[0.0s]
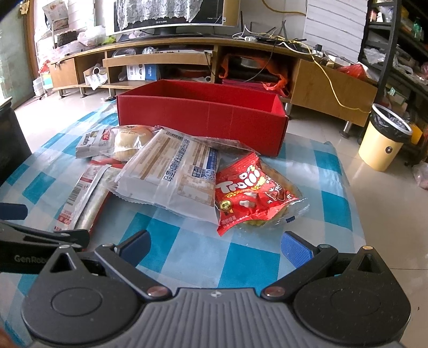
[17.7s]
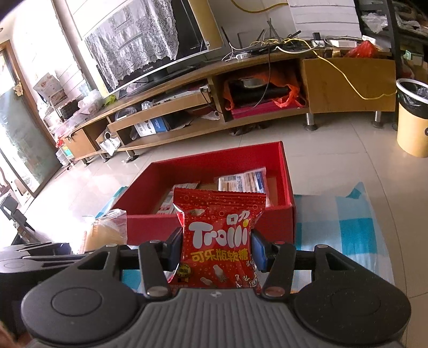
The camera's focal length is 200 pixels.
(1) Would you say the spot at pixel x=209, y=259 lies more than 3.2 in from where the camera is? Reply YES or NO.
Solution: YES
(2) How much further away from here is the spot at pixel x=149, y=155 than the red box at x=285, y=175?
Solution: Approximately 38.0 in
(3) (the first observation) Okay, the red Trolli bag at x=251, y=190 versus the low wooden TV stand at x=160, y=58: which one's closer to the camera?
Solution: The red Trolli bag
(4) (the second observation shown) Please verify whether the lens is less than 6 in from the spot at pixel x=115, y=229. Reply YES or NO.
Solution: NO
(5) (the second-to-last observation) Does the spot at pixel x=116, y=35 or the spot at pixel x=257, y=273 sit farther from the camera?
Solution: The spot at pixel x=116, y=35
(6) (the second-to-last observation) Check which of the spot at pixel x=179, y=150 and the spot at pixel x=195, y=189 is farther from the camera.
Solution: The spot at pixel x=179, y=150
